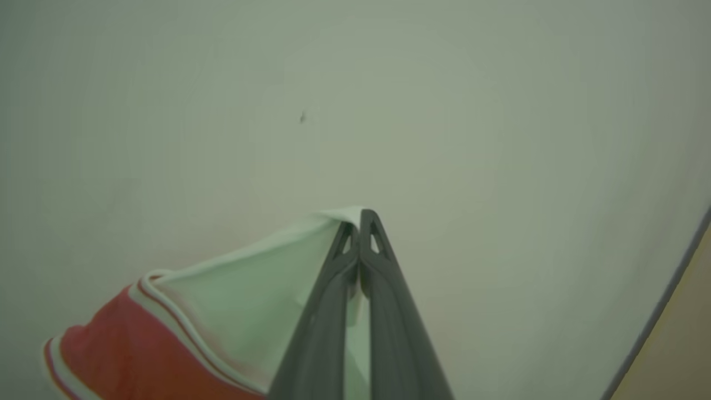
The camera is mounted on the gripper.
| distance between the point at [120, 210] and the point at [296, 112] (inches) | 6.0 |
| depth order the point at [185, 29] vs the point at [303, 198] - farther | point at [303, 198] |
| camera-to-point at [271, 116] distance (inches) | 8.7 |
| the point at [120, 210] observed depth (inches) | 7.5 |
| the point at [303, 198] to the point at [271, 116] straight line (inches) | 2.9 |
